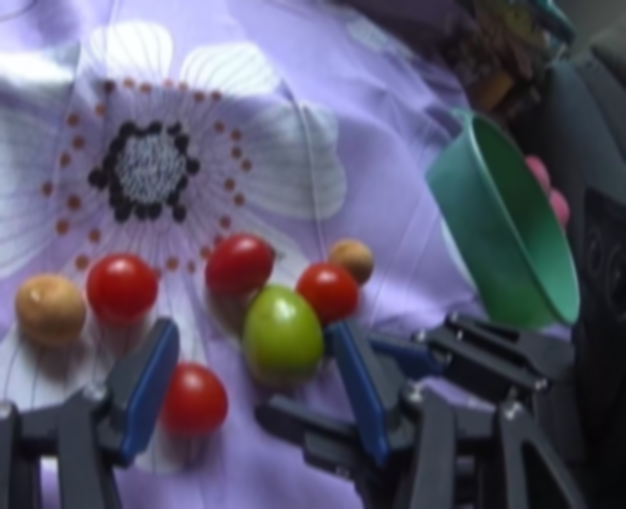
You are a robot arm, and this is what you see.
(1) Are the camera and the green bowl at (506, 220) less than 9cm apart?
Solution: no
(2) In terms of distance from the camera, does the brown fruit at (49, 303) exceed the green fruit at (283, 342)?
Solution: no
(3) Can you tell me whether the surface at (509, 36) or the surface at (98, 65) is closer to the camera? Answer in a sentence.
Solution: Between the surface at (98, 65) and the surface at (509, 36), the nearer to the camera turns out to be the surface at (98, 65).
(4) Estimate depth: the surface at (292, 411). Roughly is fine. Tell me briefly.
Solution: The camera depth at the surface at (292, 411) is 11cm.
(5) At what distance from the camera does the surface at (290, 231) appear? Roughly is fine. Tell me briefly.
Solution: The depth of the surface at (290, 231) is 18cm.
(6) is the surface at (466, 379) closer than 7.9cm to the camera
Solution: no
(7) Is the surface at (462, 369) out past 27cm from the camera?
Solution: no
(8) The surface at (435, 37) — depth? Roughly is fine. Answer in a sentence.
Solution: The surface at (435, 37) has a depth from the camera of 54cm.
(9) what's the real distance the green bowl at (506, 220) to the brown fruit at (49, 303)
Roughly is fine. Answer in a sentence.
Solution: Going straight from the green bowl at (506, 220) to the brown fruit at (49, 303) covers 23cm.
